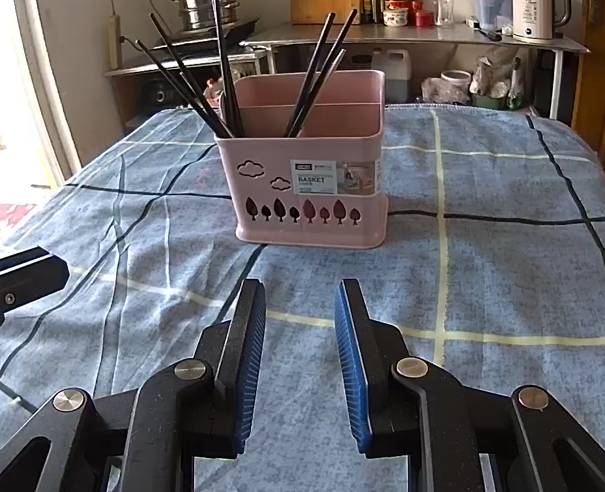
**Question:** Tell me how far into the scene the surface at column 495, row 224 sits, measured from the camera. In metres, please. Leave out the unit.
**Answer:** 0.368

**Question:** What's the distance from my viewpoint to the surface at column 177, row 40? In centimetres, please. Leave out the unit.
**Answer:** 135.3

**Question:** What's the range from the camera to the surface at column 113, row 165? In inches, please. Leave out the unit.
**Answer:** 22.6

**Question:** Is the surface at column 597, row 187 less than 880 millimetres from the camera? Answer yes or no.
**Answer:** Yes.

